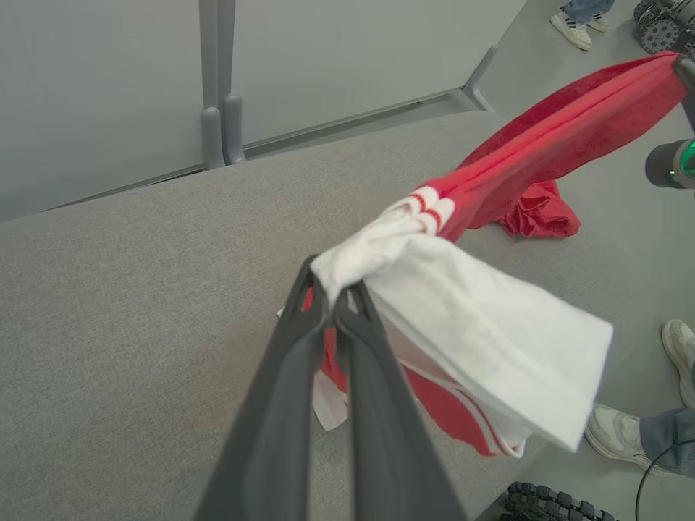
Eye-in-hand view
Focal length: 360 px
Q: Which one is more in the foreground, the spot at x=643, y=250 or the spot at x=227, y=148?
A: the spot at x=227, y=148
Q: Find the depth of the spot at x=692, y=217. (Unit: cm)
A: 153.9 centimeters
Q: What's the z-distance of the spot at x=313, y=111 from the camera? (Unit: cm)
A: 87.7 centimeters
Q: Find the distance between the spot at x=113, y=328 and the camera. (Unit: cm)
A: 32.6 centimeters
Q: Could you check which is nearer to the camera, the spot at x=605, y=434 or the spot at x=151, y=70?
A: the spot at x=151, y=70
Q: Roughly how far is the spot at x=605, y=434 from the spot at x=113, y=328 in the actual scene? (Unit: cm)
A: 99.7 centimeters
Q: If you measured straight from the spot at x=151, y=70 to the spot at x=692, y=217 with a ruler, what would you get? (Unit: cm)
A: 203.1 centimeters
